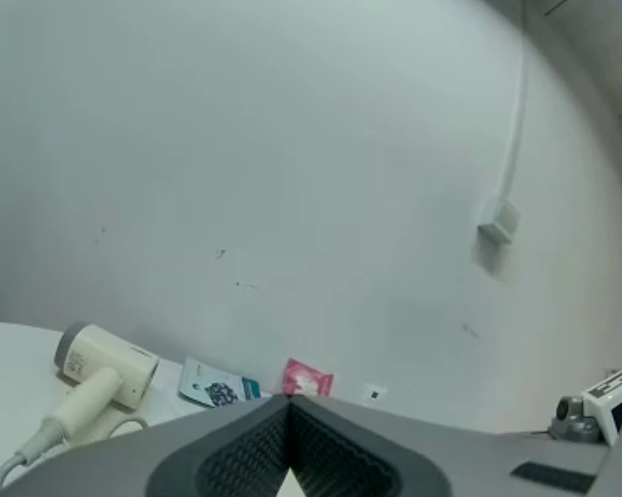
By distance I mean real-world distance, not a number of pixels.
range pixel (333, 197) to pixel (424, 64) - 43.3 centimetres.
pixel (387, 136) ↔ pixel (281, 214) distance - 27.8 centimetres.
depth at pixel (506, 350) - 56.0 centimetres.
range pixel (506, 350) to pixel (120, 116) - 106.8 centimetres.
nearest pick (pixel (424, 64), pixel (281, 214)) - Pixel (281, 214).
